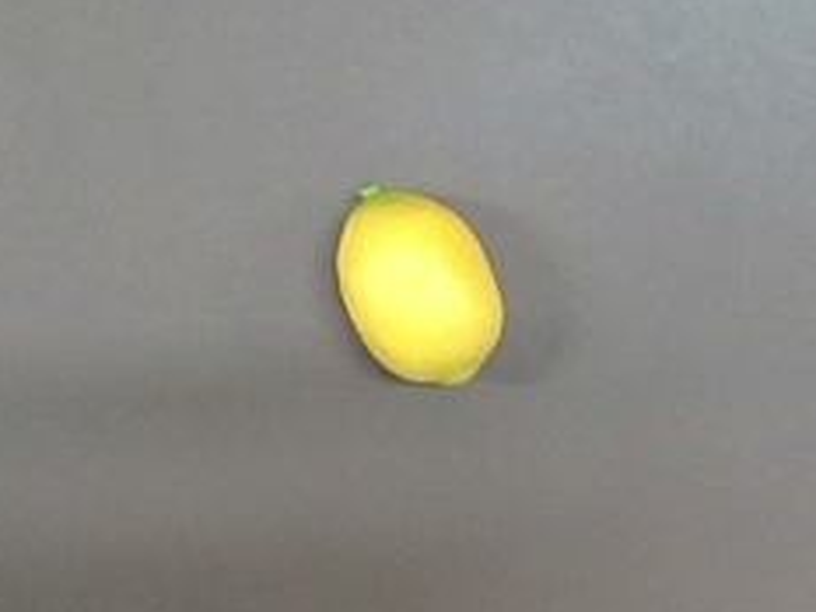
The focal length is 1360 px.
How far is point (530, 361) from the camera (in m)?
0.612
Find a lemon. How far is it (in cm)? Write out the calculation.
Position in the image: (415, 292)
Edges: (376, 187), (462, 387)
Size in pixels = sqrt((462 - 376)^2 + (387 - 187)^2) = 218 px
Actual size: about 9.3 cm
Distance = focal length * actual size / size in pixels = 1360 * 9.3 / 218 = 58.0 cm
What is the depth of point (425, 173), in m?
0.599
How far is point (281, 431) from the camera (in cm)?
62.3
